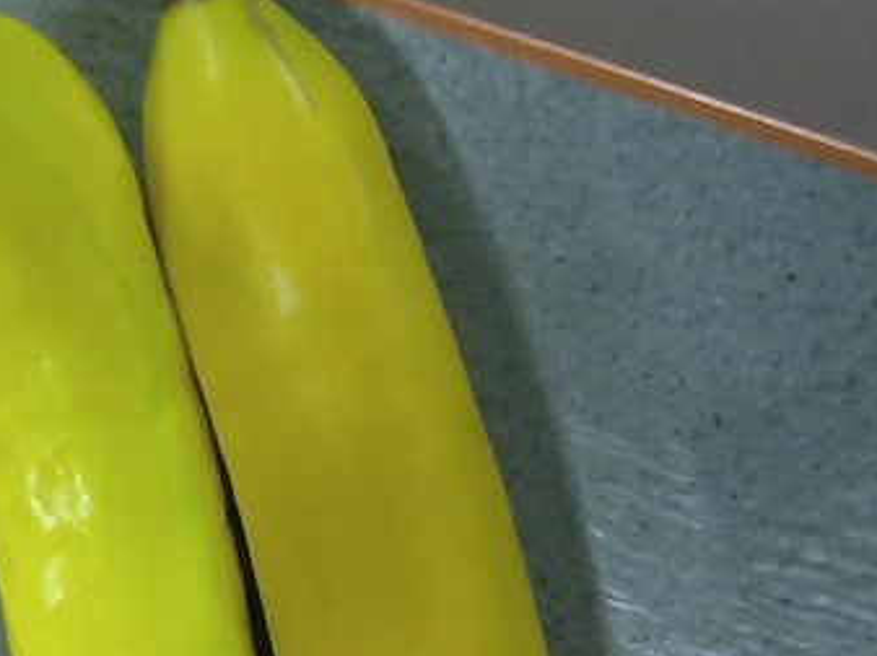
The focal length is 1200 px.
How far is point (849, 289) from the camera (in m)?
0.194
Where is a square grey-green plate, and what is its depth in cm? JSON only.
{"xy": [753, 338], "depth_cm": 19.6}
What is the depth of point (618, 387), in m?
0.194
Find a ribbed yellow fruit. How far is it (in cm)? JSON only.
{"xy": [367, 480], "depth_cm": 16.3}
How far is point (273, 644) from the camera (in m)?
0.165
